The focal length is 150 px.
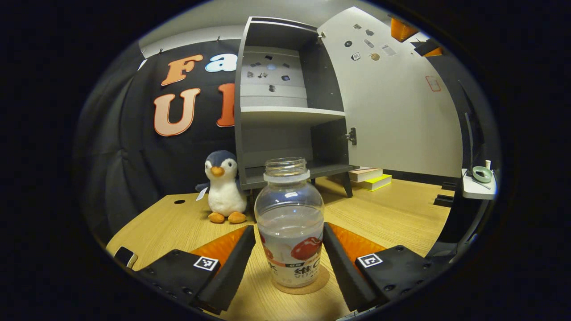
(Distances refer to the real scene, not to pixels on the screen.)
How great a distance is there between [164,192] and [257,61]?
103.9 cm

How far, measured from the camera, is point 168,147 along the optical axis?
0.61m

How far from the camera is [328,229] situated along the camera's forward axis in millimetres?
125

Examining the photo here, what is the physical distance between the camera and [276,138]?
2.063 ft

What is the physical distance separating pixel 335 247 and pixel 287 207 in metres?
0.06

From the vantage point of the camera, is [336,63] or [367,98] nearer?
[367,98]

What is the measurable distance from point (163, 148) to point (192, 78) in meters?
0.53

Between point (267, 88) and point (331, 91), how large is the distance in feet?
1.03

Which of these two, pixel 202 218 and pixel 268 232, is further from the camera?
pixel 202 218

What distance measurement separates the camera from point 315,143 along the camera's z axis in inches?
25.53

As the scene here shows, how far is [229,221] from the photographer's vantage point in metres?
0.37

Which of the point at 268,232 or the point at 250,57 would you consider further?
the point at 250,57

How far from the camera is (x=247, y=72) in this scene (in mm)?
584

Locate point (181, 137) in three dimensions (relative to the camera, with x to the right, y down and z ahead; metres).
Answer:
(-0.571, -0.161, 0.633)

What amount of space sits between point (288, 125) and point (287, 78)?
34.4 cm

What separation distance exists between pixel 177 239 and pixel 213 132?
2.022 ft

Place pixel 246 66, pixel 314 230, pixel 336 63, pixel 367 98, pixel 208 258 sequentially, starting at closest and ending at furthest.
pixel 208 258
pixel 314 230
pixel 367 98
pixel 336 63
pixel 246 66

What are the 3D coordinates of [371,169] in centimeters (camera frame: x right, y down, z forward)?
(38.8, 3.4, 54.8)

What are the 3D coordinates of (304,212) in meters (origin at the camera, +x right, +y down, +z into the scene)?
(0.016, 0.047, 0.110)

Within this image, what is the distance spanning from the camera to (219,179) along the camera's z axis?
37.5cm

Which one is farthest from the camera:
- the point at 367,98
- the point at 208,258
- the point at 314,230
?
the point at 367,98

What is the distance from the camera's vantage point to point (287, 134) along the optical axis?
641 millimetres

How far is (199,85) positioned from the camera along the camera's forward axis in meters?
0.63
